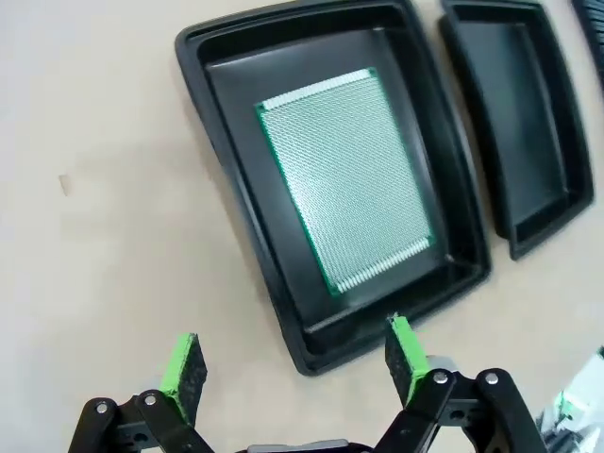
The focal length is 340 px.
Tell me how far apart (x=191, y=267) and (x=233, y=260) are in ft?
0.077

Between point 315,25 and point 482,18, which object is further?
point 482,18

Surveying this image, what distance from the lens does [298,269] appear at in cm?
19.1

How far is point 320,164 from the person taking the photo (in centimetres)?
18.9

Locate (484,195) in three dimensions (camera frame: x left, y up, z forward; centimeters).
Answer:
(-13.3, 2.6, 22.2)

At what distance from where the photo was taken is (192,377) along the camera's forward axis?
0.388ft

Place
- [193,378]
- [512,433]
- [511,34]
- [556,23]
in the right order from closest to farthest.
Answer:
[512,433] < [193,378] < [511,34] < [556,23]

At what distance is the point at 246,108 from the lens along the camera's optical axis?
0.173m

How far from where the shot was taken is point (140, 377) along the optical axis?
175 mm

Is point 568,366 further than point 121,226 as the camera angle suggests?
Yes

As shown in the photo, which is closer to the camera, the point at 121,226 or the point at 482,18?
the point at 121,226

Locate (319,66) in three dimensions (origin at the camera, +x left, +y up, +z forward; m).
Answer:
(-0.011, 0.094, 0.180)

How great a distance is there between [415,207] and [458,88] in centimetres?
9.2

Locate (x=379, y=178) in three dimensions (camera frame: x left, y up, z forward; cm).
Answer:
(-4.7, 3.1, 19.9)

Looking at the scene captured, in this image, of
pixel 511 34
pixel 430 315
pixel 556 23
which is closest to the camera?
pixel 430 315

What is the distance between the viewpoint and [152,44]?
6.12 inches

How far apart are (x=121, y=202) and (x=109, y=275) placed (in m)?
0.040

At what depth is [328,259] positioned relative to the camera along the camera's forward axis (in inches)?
7.71

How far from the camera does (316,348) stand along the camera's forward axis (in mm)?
182

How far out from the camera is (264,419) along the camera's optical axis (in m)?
0.199

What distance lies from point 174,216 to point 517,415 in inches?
6.76

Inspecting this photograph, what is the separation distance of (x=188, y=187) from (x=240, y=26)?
86mm

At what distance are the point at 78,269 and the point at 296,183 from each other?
0.431 ft
